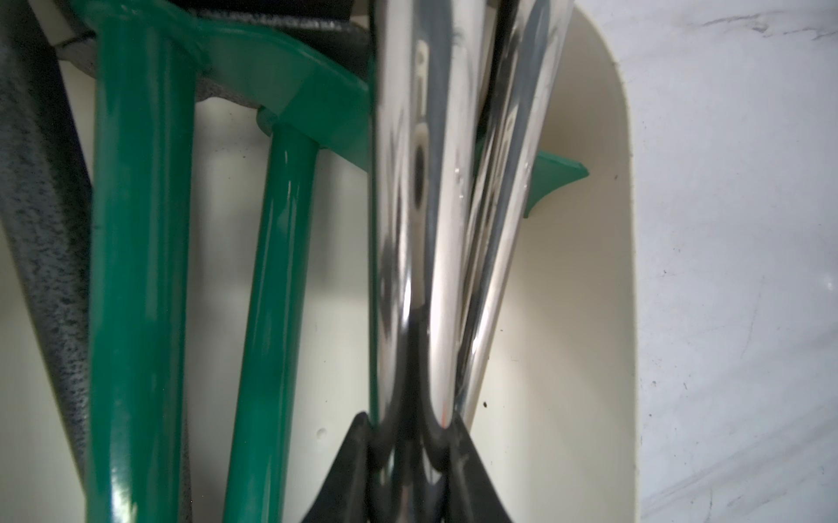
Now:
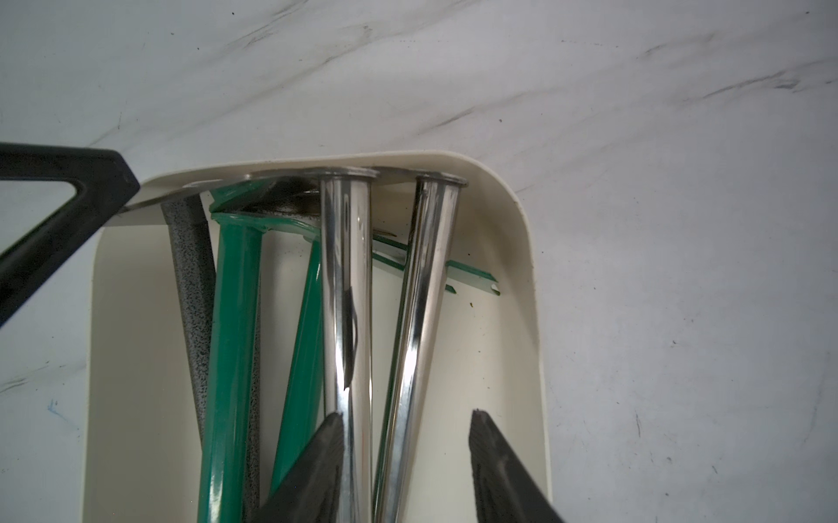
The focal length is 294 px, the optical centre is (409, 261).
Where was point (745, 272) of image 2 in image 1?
[725, 204]
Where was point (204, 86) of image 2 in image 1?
out of view
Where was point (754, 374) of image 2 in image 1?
[724, 297]
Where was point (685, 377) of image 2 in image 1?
[677, 303]
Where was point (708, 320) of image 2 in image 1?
[697, 249]
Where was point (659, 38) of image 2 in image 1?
out of view
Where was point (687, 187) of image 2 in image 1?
[691, 117]
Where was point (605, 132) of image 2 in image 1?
[629, 44]
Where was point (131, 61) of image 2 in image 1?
out of view
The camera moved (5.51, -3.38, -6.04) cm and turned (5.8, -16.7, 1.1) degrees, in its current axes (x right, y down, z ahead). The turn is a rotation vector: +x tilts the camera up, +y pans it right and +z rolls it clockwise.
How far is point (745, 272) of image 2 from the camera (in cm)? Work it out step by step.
Same point in image 1: (725, 204)
Lens distortion: small
Without the rotation = (725, 204) rotated by (-5.8, 16.7, -1.1) degrees = (991, 203)
Disparity in x = 991 − 745 = 246 px
Pixels from centre = 991 − 409 = 582 px
Depth = (focal length × move right − pixels from centre × move ahead) / disparity = (294 × 5.51 − 582 × (-6.04)) / 246 = (1619.94 − (-3515.28)) / 246 = 5135.22 / 246 = 20.9 cm
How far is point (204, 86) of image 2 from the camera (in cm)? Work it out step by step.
Same point in image 1: out of view, so can't triangulate
Estimated depth ≈ 27.0 cm
